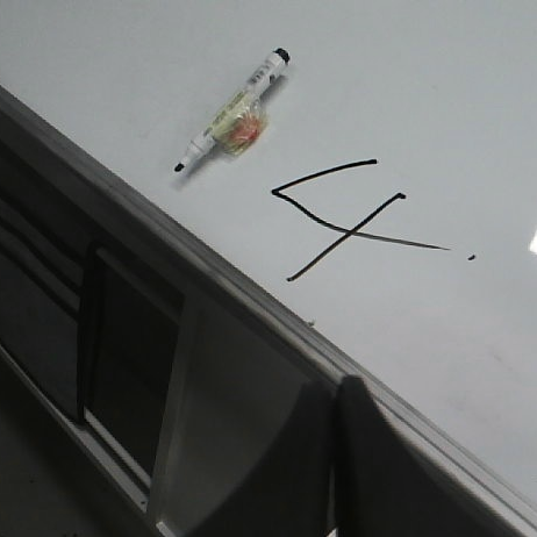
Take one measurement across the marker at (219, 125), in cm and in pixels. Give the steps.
Physical size: about 13.0 cm
Endpoints: (178, 171), (286, 51)
Apparent size = sqrt((286 - 178)^2 + (171 - 51)^2) = 161 px
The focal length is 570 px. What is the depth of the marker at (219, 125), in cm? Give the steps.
Distance from the camera = focal length * physical size / apparent size = 570 * 13.0 / 161 = 46.0 cm
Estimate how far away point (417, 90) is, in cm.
44.1
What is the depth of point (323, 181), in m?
0.432
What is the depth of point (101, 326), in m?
0.651
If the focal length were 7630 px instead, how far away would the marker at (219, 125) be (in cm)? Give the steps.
Distance from the camera = focal length * physical size / apparent size = 7630 * 13.0 / 161 = 616.1 cm
